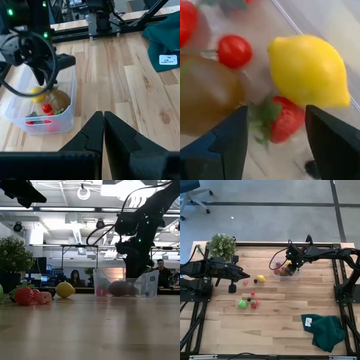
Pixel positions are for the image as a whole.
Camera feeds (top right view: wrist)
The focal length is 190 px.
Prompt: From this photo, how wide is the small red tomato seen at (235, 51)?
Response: 2.4 cm

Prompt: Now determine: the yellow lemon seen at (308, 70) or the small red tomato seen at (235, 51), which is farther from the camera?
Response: the small red tomato

